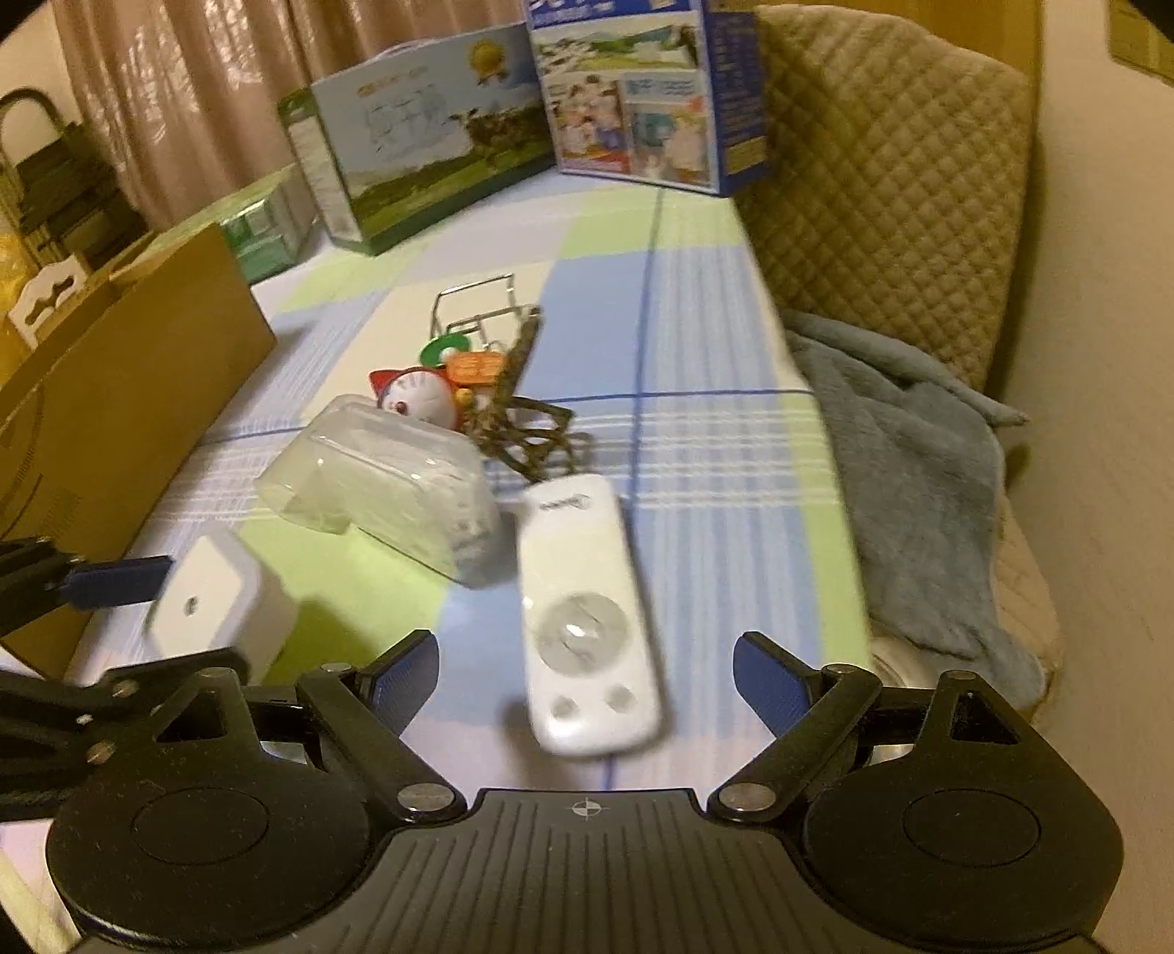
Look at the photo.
### Give the 3D distance separating the Doraemon toy located at column 419, row 397 and the grey blanket located at column 918, row 470.
50.9 centimeters

### Confirm or deny: the white remote located at column 584, row 610 is wider than 7 centimeters. True or false?
False

### Which one is closer to the lens, the white remote located at column 584, row 610 or the grey blanket located at column 918, row 470, in this image?
The white remote

### At what distance from the camera does the quilted chair located at column 896, row 177 appear?
47.0 centimeters

